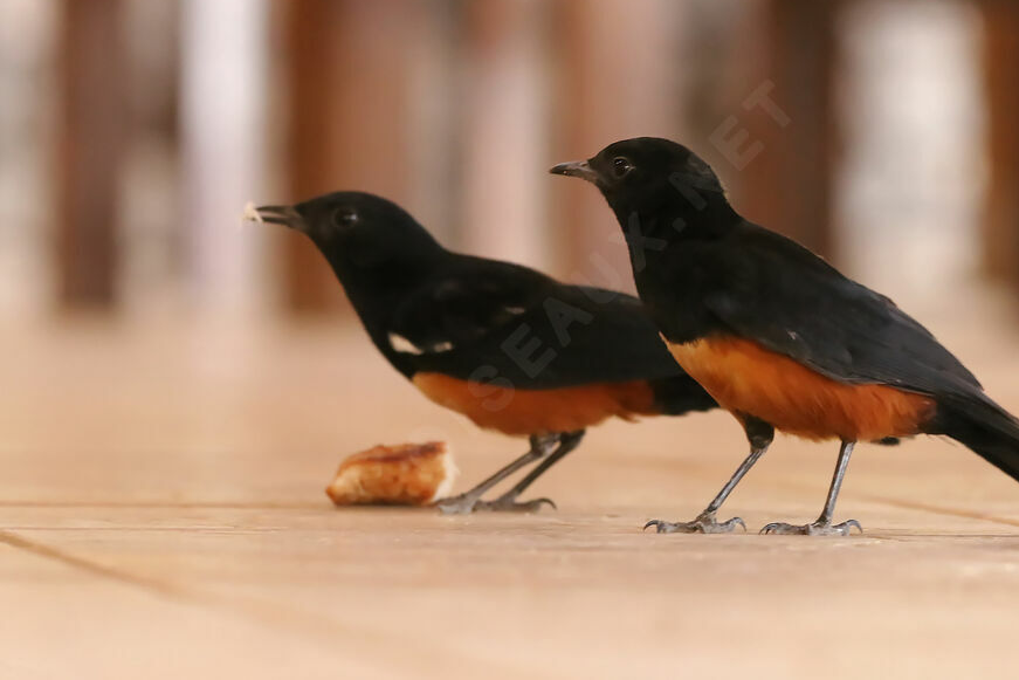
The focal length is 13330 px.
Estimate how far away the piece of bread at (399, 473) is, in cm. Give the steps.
Endpoints: (326, 486), (456, 477)
Actual span ~ 4.0 cm
Span in the image = sqrt((456 - 326)**2 + (486 - 477)**2) = 130 px
Distance from the camera = focal length * actual span / span in the image = 13330 * 4.0 / 130 = 410.2 cm
